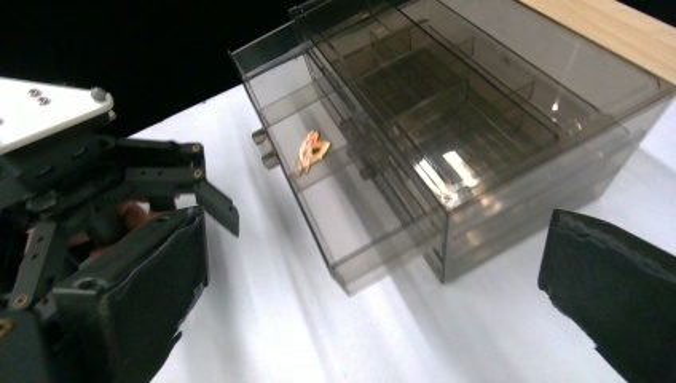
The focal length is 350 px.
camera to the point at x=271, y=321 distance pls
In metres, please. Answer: 0.265
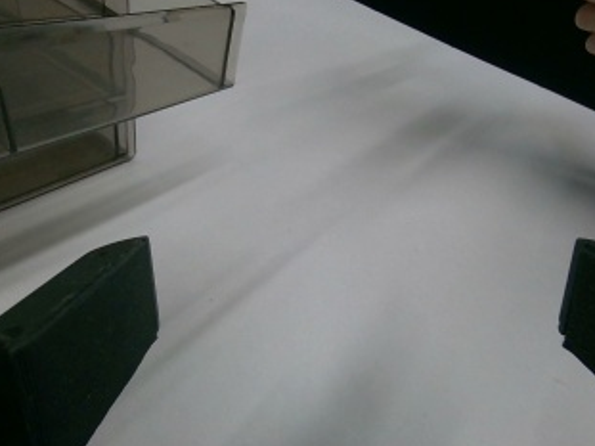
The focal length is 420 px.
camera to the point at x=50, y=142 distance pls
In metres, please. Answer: 0.116
